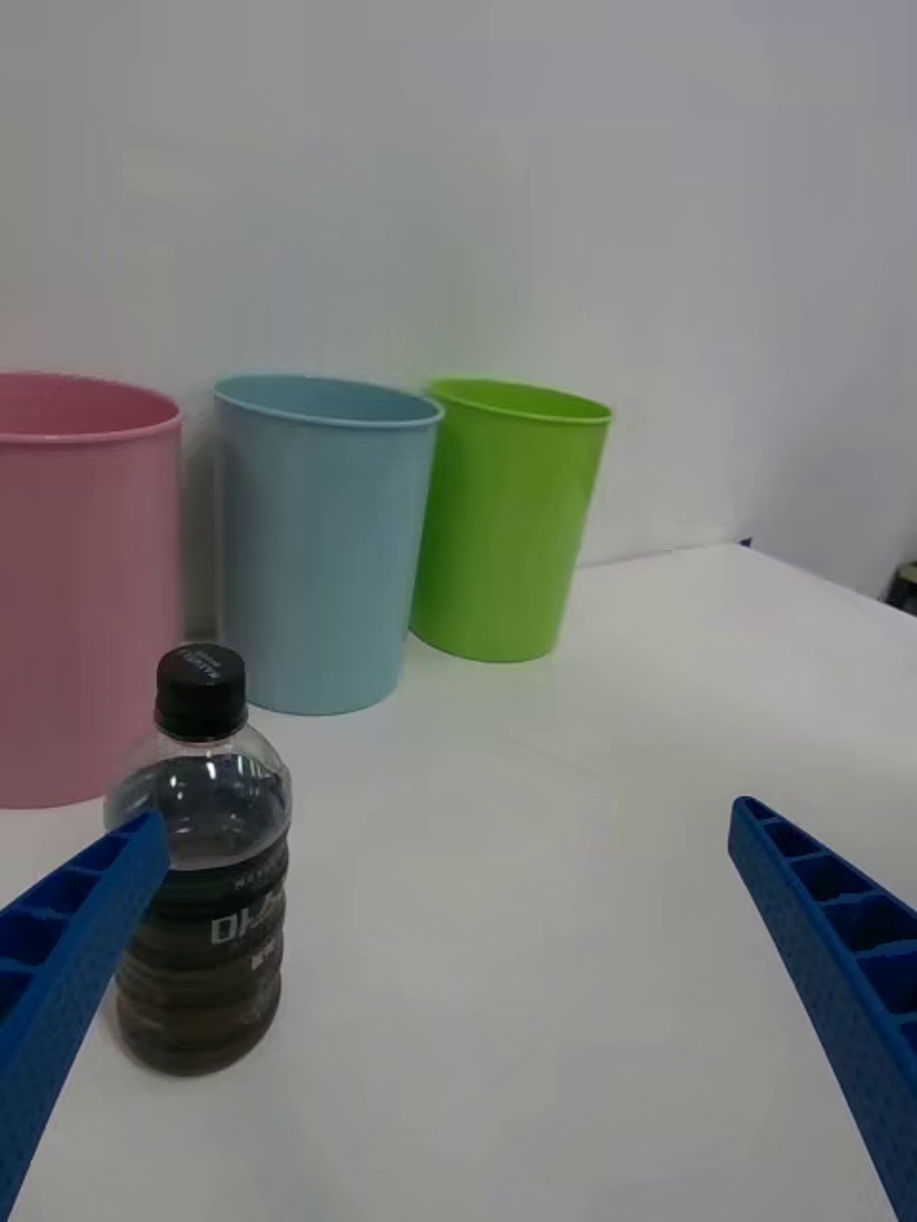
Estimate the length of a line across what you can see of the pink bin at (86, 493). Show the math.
Real size ≈ 26.1 cm
Opposite edges: (90, 379), (90, 795)
Size in pixels = 795 - 379 = 416 px
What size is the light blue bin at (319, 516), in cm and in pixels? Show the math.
Real size ≈ 26.1 cm
Opposite edges: (292, 710), (331, 380)
Size in pixels = √((331 - 292)² + (710 - 380)²) = 332 px
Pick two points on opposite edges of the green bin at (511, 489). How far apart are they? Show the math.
Real size ≈ 26.1 cm
Opposite edges: (485, 660), (522, 386)
Size in pixels = √((522 - 485)² + (660 - 386)²) = 276 px
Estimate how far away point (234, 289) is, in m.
0.538
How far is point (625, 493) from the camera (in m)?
0.904
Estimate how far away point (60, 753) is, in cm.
42.7
